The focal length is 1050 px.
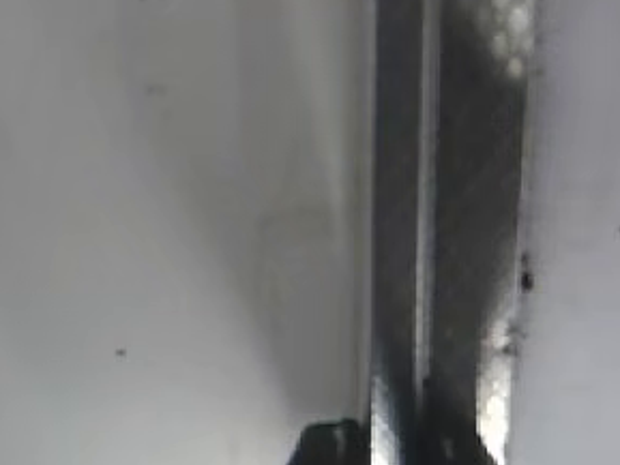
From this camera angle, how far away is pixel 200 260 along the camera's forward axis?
4.69 inches

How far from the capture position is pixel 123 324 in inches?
4.83

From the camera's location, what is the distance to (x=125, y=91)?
0.111 meters

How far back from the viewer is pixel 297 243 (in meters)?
0.118

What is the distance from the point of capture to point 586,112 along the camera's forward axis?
4.36 inches

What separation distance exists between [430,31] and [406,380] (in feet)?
0.135

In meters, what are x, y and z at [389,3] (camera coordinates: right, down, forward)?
(0.008, -0.023, 0.106)

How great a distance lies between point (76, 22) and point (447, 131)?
4.0 cm

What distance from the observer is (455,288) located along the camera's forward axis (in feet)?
0.389

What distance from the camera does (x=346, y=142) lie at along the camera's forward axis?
0.114 meters

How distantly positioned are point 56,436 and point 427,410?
0.147 feet

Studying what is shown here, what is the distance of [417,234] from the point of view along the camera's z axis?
0.381 feet

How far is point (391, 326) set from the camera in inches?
4.76

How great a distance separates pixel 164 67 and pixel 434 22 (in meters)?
0.028

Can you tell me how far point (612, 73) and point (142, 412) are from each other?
67 millimetres

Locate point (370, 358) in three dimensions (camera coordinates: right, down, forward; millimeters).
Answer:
(7, 15, 124)

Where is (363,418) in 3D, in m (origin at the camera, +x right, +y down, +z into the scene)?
(0.007, 0.023, 0.129)

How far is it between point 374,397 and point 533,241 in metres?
0.027
